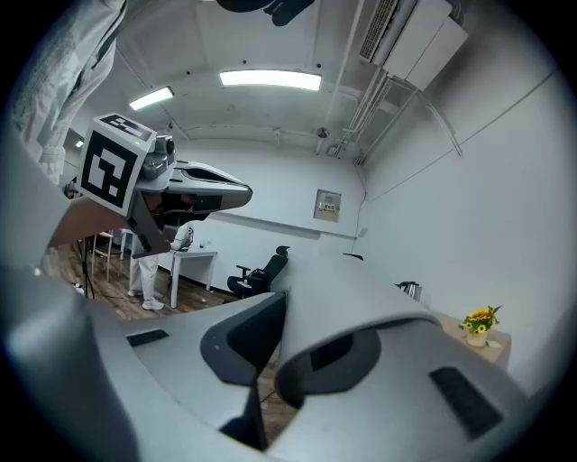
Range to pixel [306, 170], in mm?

2448mm, roughly.

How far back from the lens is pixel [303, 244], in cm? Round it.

234cm, roughly.

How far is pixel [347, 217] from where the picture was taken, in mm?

I'd estimate 2351mm.

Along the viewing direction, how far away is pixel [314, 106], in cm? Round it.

I'd estimate 163cm.

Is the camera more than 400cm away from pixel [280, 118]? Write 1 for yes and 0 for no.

0

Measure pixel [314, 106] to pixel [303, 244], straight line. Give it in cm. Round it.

~226cm

